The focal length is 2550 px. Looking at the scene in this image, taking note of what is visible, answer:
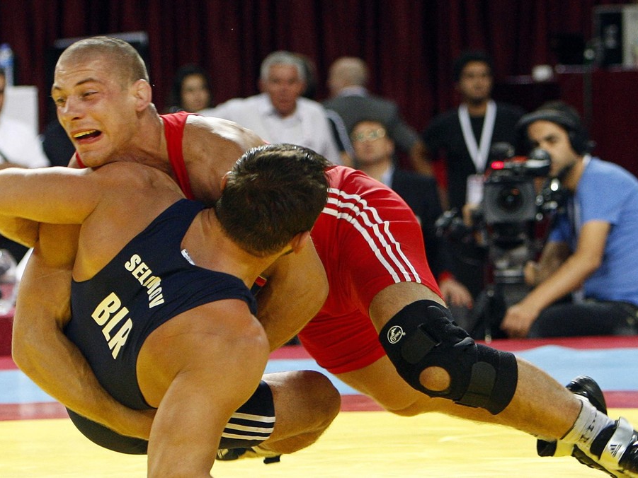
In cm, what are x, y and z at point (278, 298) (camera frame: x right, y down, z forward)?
(-9, 13, 548)

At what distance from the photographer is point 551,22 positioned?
19.6 metres

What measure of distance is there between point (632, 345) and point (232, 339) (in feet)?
21.7

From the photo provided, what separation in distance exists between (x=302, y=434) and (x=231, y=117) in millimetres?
7400

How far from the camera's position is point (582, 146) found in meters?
11.8

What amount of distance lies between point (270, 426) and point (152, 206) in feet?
2.34

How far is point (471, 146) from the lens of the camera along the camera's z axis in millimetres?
14507

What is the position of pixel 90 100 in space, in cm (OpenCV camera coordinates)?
(-50, -31, 561)

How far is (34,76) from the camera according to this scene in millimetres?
18375

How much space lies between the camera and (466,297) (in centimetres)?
1255

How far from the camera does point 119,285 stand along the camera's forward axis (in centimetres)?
498

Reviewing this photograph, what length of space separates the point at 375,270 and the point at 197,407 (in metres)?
1.65

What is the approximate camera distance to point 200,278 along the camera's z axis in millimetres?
4846

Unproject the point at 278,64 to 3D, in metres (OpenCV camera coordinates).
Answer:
(-0.21, -0.92, 13.41)

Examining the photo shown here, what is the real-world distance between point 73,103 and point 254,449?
1074 millimetres

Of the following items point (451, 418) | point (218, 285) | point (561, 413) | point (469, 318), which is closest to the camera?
point (218, 285)

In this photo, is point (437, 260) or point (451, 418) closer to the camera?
point (451, 418)

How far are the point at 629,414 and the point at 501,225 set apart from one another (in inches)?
156

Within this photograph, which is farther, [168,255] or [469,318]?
[469,318]

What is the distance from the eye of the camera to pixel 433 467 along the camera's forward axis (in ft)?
20.6

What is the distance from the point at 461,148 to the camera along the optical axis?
47.6 ft

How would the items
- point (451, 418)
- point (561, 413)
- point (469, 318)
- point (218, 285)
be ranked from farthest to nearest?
point (469, 318)
point (451, 418)
point (561, 413)
point (218, 285)

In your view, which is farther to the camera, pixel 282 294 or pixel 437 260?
pixel 437 260
